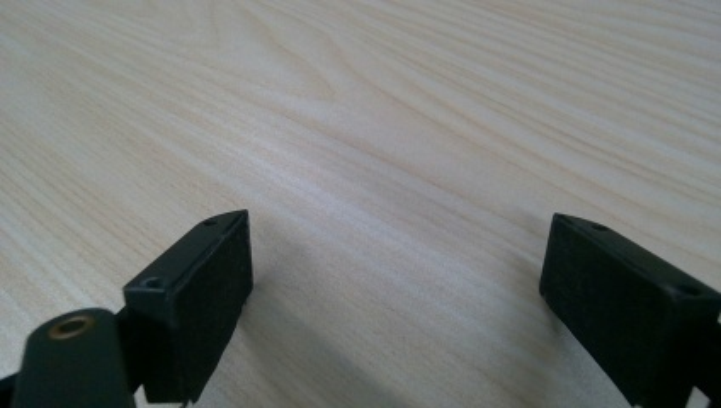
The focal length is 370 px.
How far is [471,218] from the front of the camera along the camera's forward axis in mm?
115

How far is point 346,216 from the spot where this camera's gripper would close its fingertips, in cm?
1.4

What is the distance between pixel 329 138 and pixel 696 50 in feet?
0.507

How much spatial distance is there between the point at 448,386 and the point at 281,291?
0.166ft

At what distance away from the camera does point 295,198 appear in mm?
118

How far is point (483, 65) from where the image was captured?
0.147 meters

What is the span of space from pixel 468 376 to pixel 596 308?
0.122ft

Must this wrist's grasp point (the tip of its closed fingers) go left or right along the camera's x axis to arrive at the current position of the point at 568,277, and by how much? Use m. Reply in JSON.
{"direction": "right", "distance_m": 0.036}

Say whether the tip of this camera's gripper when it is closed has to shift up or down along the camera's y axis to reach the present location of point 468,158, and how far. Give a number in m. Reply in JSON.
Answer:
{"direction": "up", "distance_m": 0.022}

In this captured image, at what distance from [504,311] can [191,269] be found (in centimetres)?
8.1

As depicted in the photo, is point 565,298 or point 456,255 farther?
point 456,255

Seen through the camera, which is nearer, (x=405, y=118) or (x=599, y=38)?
(x=405, y=118)

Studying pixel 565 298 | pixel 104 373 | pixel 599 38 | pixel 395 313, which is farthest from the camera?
pixel 599 38

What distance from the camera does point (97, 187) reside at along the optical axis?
0.393 feet

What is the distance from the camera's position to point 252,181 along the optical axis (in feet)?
0.398

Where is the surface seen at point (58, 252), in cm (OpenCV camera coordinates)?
(-9.0, 1.5, 10.9)

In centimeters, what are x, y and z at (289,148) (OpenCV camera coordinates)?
(-2.4, -1.9, 12.7)

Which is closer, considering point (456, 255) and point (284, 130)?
point (456, 255)

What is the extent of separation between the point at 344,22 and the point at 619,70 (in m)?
0.113

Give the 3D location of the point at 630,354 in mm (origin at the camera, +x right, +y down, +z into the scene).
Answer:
(48, 27, 65)

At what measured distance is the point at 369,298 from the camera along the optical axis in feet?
0.340

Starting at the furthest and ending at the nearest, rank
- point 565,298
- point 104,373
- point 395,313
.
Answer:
point 395,313, point 565,298, point 104,373

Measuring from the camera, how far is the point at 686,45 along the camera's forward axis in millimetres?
152

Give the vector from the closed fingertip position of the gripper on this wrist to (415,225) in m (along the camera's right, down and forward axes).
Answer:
(0.008, 0.000, 0.002)

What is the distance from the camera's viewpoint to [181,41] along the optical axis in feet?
0.502

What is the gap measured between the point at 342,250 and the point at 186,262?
5.2 centimetres

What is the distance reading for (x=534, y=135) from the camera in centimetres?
13.0
